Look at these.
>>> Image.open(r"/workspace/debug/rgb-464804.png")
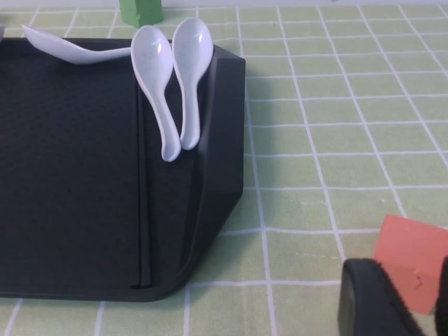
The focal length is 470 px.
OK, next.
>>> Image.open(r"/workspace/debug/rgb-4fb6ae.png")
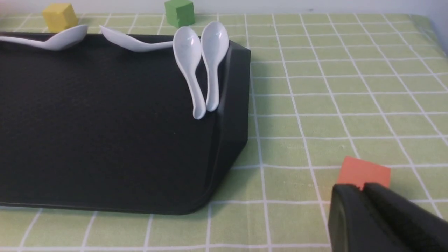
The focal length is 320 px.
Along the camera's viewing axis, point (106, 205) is 26.7 cm out.
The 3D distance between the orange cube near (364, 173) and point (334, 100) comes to 13.3 cm.
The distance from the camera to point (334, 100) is 37.9 cm.
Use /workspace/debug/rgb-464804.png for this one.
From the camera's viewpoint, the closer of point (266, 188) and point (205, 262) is point (205, 262).
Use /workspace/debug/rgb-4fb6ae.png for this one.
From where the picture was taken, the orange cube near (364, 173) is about 26.8 cm away.
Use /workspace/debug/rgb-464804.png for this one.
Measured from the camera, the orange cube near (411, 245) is 26.6 cm away.
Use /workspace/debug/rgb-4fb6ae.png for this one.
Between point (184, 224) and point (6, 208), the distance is 15.6 cm.
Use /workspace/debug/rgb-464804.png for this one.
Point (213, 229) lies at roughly 28.5 cm from the camera.
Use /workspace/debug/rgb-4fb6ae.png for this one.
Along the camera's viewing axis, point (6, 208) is 27.4 cm out.
